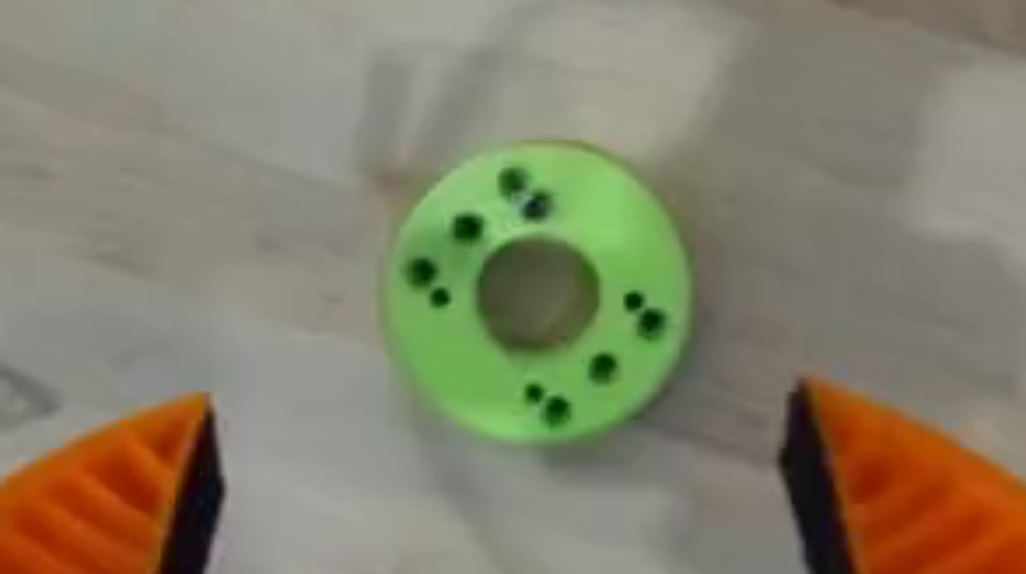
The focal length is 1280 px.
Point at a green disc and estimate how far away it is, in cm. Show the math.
Position in the image: (537, 292)
Opposite edges: (383, 294), (688, 294)
Size in pixels = 688 - 383 = 305 px
Real size ≈ 8.9 cm
Depth = focal length * real size / size in pixels = 1280 * 8.9 / 305 = 37.4 cm
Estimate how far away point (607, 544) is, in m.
0.408
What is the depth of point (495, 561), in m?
0.413
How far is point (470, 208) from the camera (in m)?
0.371
